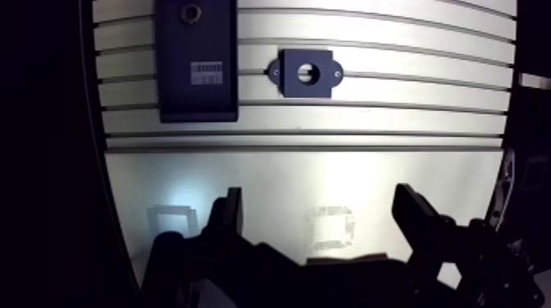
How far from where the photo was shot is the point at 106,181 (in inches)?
21.22

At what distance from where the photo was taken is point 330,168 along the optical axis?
53.6 centimetres

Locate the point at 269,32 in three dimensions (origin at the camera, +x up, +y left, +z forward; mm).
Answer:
(194, -9, 462)

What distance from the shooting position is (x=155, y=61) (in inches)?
18.75

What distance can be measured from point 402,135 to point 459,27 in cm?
23.5

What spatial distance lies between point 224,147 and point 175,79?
0.462 ft

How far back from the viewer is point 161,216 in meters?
0.566

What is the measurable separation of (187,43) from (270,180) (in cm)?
26.8

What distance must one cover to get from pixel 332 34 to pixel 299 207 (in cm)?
30.5

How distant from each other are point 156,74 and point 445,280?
2.618 ft

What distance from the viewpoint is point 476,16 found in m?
0.439

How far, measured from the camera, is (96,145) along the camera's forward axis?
1.668 feet

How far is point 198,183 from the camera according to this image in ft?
1.776

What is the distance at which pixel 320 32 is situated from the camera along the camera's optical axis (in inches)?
18.17

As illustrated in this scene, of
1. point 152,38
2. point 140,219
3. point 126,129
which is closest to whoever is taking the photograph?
point 152,38

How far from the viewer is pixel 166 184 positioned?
0.542 meters

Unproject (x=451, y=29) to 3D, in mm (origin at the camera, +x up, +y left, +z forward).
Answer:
(230, -336, 456)

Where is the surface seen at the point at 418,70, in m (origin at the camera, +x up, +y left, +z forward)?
(0.150, -0.267, 0.481)

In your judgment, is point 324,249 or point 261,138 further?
point 324,249

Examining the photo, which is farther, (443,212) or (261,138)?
(443,212)

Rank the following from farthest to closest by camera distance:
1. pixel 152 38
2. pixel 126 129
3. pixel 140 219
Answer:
1. pixel 140 219
2. pixel 126 129
3. pixel 152 38

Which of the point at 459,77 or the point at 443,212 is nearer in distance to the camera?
the point at 459,77

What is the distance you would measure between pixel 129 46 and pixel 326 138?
0.368 metres
